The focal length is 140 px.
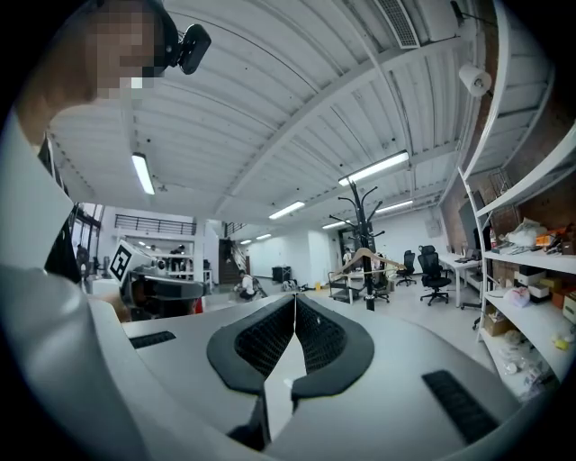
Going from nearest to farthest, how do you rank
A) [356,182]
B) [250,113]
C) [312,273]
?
[250,113] → [356,182] → [312,273]

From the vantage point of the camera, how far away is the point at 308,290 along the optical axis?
4.897 m

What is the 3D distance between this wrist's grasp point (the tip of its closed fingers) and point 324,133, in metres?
2.154

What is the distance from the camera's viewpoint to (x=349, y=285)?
2.987 meters

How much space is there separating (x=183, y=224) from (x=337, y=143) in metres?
5.141

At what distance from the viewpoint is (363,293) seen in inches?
136.12

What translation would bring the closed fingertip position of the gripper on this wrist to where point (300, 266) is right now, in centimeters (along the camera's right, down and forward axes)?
(29.3, 143.0, 513.3)

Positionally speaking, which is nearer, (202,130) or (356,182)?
(202,130)

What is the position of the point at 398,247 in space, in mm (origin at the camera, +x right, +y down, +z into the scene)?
(4094, 690, 4489)

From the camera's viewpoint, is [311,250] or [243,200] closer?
[243,200]

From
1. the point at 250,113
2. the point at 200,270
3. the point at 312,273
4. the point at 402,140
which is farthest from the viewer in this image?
the point at 312,273

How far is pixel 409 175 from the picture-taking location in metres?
2.575

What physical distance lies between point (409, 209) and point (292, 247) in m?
4.835

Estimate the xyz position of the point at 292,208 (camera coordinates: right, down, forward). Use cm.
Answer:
(0.1, -49.9, 319.0)

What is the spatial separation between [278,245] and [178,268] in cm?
381.8

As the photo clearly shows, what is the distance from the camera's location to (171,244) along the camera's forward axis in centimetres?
320.3

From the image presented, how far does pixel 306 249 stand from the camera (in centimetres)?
516.4

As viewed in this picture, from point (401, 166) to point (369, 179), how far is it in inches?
28.34

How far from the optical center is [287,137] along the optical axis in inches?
58.23

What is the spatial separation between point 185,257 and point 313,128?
4034 millimetres

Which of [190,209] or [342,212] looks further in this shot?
[342,212]

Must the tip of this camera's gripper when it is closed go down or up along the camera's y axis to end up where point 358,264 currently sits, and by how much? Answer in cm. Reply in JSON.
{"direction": "down", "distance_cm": 94.9}

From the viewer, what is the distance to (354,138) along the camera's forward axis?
172.5cm

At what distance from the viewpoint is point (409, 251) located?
371.6 cm

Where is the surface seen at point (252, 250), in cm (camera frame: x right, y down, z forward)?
(-201.1, 106.2, 654.5)

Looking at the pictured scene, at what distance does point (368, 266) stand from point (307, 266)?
176.09 inches

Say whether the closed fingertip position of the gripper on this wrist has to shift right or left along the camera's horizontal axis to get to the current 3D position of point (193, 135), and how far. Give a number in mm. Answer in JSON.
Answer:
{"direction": "left", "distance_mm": 1360}
